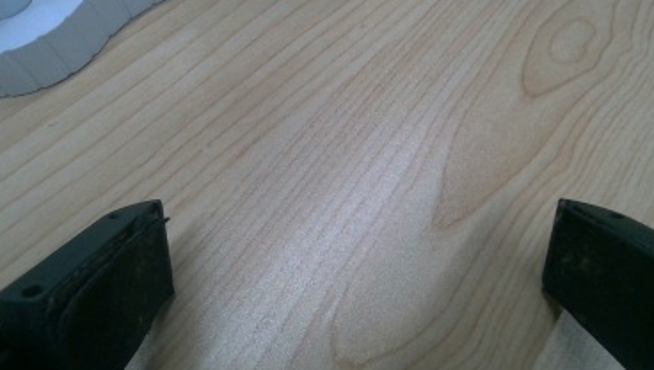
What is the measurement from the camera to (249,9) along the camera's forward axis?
140 mm

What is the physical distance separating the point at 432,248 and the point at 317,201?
0.032m

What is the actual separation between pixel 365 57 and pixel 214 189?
6.6 cm

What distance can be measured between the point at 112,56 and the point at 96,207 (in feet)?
0.187

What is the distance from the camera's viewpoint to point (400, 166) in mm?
110

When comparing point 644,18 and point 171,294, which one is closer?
point 171,294

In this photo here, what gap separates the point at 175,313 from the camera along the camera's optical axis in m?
0.090

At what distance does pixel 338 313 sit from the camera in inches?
3.57

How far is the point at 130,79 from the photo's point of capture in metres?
0.124

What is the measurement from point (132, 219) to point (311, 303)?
0.045 metres

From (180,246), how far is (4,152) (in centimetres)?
6.4

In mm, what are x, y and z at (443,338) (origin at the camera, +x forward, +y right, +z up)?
(89, 27, -35)

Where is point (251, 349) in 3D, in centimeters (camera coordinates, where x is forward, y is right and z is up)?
(8.7, -1.7, -3.8)

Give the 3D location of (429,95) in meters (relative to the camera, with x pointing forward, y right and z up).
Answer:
(0.122, 0.032, 0.028)

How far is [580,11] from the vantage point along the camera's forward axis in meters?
0.143

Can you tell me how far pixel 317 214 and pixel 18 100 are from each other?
0.337ft

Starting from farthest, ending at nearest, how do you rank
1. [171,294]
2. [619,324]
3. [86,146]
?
[86,146], [171,294], [619,324]

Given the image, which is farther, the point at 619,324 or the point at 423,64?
the point at 423,64

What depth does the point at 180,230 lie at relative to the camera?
10.0cm

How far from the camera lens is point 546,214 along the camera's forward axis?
0.340 feet

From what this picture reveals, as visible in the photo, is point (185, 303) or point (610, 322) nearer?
point (610, 322)

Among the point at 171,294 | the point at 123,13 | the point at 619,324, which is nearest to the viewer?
the point at 619,324

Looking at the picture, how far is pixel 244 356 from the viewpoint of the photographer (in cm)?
8.6
